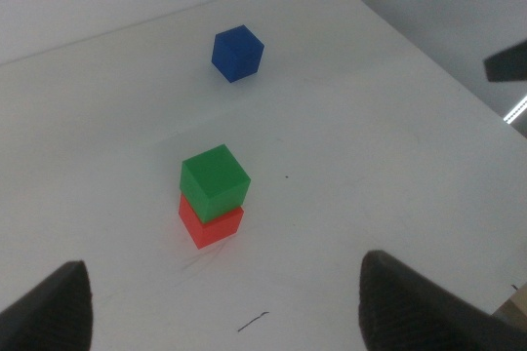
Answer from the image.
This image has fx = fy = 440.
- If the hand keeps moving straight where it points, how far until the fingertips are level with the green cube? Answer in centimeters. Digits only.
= 30.4
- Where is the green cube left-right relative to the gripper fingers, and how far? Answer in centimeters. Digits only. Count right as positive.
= -0.2
